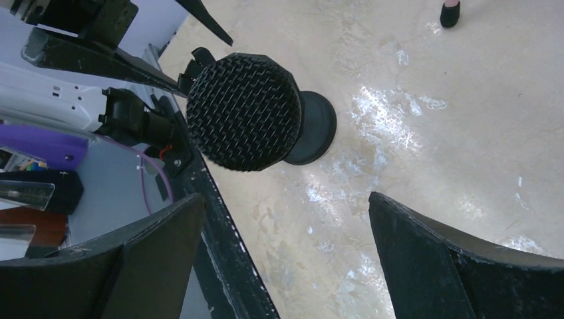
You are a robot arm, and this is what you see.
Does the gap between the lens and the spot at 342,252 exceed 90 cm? no
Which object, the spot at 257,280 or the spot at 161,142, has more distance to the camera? the spot at 161,142
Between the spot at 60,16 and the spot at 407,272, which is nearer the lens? the spot at 407,272
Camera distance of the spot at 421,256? about 9.2 cm
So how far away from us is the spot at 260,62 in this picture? about 10.4 cm
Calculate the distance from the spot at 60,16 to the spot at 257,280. about 37.1 cm
